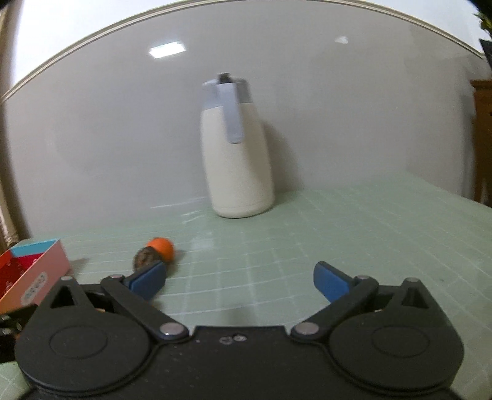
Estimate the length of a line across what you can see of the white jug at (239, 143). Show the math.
Real size ≈ 11.8 cm
Edge pixels: (202, 151), (265, 139)
Size in the image = √((265 − 202)² + (151 − 139)²) = 64 px
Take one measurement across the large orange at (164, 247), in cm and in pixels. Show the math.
Real size ≈ 3.7 cm
Edge pixels: (153, 238), (174, 256)
Size in the image = √((174 − 153)² + (256 − 238)²) = 28 px
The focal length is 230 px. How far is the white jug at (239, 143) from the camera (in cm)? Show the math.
Distance from the camera = focal length × real size ÷ size in the image = 230 × 11.8 ÷ 64 = 42.4 cm
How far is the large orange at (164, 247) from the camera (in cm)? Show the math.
Distance from the camera = focal length × real size ÷ size in the image = 230 × 3.7 ÷ 28 = 30.4 cm
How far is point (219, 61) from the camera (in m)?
0.446
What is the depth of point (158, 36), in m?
0.415
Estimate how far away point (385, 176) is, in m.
0.525
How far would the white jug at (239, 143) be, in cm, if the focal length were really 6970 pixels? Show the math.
Distance from the camera = focal length × real size ÷ size in the image = 6970 × 11.8 ÷ 64 = 1285.1 cm
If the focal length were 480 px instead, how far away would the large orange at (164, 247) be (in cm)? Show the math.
Distance from the camera = focal length × real size ÷ size in the image = 480 × 3.7 ÷ 28 = 63.4 cm
